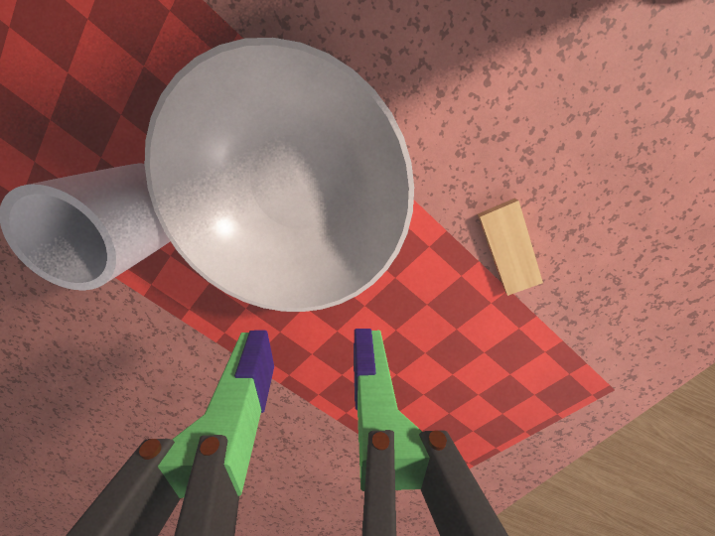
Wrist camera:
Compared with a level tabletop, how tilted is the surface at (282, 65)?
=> 59 degrees.
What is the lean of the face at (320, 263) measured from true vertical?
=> 46 degrees.
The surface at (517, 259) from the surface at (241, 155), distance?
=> 21.1 centimeters.
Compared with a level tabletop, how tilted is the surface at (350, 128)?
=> 43 degrees.
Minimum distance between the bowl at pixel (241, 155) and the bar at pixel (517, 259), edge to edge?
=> 6.4 centimeters.
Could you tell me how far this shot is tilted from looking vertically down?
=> 26 degrees.
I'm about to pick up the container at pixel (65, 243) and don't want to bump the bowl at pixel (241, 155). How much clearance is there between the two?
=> 0.5 centimeters.
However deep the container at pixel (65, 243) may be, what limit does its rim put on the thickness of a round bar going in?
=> 5.1 centimeters.
